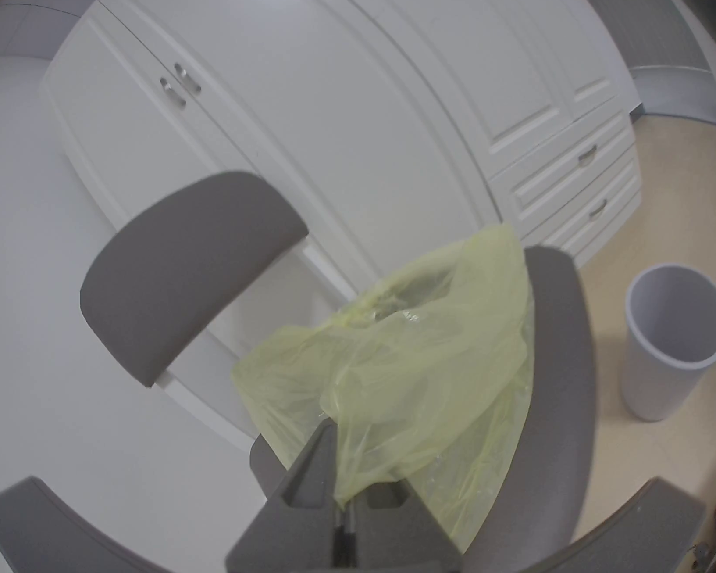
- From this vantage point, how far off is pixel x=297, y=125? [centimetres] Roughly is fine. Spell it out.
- Forty centimetres.
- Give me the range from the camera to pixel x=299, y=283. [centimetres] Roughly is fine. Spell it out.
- Fifty-three centimetres.
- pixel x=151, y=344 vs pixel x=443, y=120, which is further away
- Pixel x=443, y=120.
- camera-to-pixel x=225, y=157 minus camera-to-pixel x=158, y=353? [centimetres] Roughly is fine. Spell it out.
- Eighteen centimetres.
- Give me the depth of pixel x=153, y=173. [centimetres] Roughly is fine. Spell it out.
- Thirty-eight centimetres.
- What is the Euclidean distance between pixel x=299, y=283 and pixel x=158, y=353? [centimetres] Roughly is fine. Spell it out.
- Thirty-four centimetres.
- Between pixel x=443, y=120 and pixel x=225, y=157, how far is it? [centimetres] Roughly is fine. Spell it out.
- Forty-seven centimetres.
